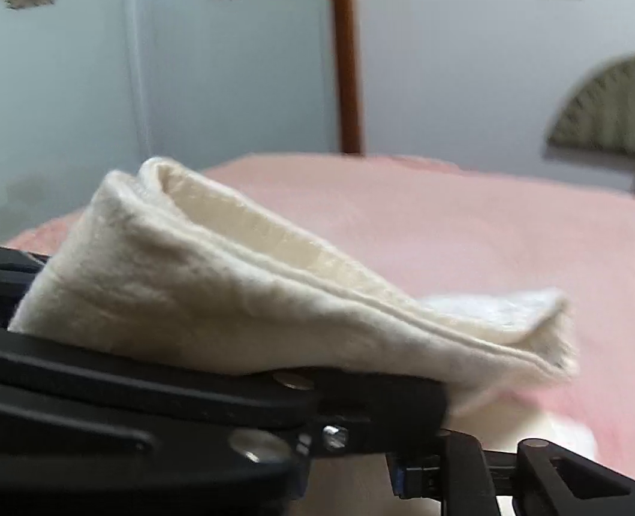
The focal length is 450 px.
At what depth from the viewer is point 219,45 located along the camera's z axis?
1.18 metres

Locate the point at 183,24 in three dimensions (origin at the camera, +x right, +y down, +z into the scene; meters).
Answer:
(-0.371, -0.646, 1.083)

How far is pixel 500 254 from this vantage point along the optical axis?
1.229 ft

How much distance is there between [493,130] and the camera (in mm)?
1289

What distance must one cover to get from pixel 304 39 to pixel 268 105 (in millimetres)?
292

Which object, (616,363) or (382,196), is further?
(382,196)

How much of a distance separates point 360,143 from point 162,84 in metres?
0.78

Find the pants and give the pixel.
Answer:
[294, 313]

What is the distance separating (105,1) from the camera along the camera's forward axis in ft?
2.95

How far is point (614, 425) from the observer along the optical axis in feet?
0.55

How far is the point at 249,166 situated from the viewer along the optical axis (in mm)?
751

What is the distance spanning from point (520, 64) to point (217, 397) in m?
1.39

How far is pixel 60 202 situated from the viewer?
931 millimetres

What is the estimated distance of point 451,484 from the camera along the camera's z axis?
7.1cm

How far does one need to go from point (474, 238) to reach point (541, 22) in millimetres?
1066

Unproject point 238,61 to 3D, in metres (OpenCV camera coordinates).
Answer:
(-0.237, -0.586, 1.239)

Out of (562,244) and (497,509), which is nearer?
(497,509)

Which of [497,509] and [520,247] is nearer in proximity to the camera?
[497,509]
